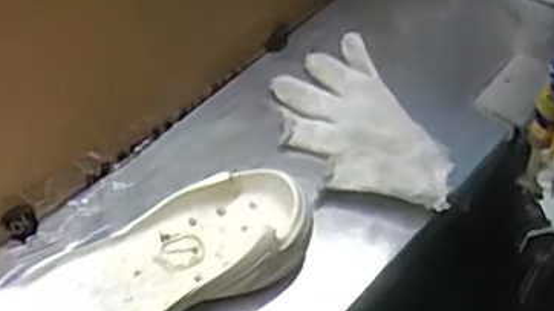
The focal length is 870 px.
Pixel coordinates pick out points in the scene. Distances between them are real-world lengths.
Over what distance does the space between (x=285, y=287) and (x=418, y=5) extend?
40.0 cm

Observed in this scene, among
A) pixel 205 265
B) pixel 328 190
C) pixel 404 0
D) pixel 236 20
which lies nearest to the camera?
pixel 205 265

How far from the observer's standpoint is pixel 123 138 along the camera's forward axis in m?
0.692

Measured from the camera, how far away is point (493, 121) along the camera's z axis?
75.4 centimetres

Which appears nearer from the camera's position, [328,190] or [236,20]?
[328,190]

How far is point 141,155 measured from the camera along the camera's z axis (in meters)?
0.694

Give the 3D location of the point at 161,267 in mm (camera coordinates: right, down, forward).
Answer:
(-80, 78, 603)

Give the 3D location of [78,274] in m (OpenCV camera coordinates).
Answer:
(-0.136, 0.082, 0.595)

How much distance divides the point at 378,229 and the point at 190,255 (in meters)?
0.152

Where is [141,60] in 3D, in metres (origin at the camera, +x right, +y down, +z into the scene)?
(-0.108, -0.075, 0.695)

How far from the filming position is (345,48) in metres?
0.774

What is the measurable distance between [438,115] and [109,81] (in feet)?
0.978

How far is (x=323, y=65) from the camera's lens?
76.4 centimetres

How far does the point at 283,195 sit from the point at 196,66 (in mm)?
159

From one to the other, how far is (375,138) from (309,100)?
7.5 centimetres

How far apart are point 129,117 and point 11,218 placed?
0.125 metres

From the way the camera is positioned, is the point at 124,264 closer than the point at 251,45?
Yes

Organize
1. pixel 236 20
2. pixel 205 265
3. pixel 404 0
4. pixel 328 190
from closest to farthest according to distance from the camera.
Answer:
pixel 205 265, pixel 328 190, pixel 236 20, pixel 404 0

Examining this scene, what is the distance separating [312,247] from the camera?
25.59 inches

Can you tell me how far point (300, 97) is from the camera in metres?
0.745

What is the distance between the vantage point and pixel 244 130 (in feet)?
2.351

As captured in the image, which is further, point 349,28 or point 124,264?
point 349,28

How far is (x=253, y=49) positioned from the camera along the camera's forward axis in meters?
0.773
